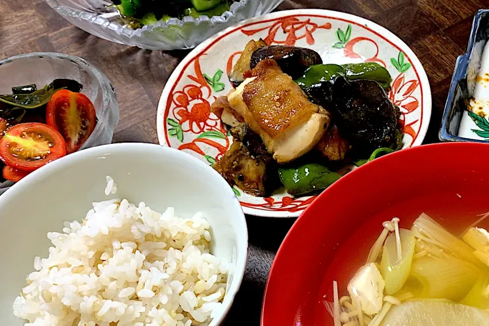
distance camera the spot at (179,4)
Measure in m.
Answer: The spot at (179,4) sits about 0.511m away.
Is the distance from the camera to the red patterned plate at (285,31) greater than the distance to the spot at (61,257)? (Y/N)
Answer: Y
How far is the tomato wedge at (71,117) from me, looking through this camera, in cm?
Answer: The camera is 45.0cm from the tomato wedge at (71,117).
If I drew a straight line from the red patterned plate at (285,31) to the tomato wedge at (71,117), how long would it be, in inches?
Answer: Somewhere around 5.4in.
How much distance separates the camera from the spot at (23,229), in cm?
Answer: It's 38.2cm away.
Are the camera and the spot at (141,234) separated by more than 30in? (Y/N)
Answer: N
